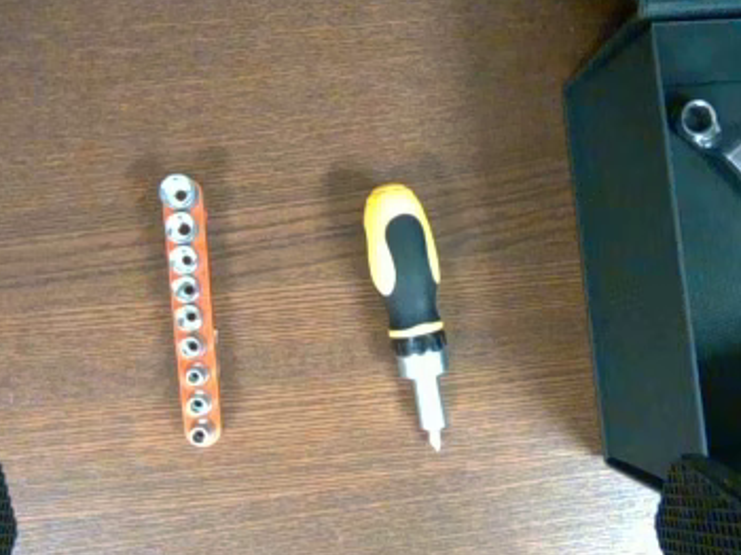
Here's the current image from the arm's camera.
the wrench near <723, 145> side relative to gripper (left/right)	Right
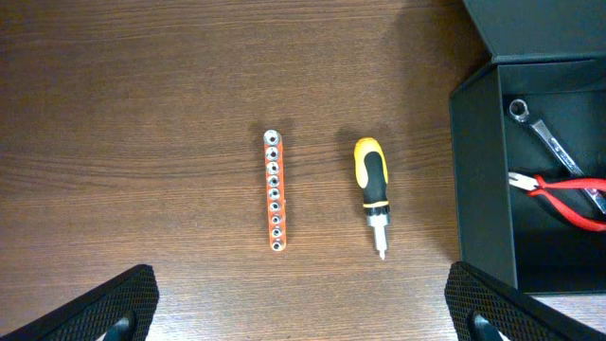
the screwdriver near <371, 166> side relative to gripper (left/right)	Right
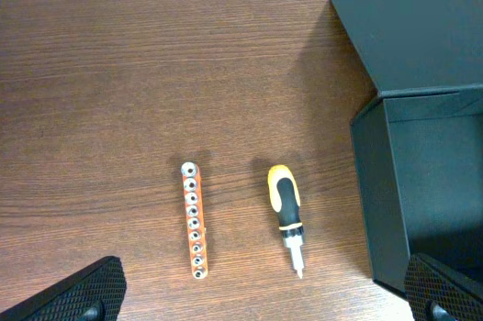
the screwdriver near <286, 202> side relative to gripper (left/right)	Right
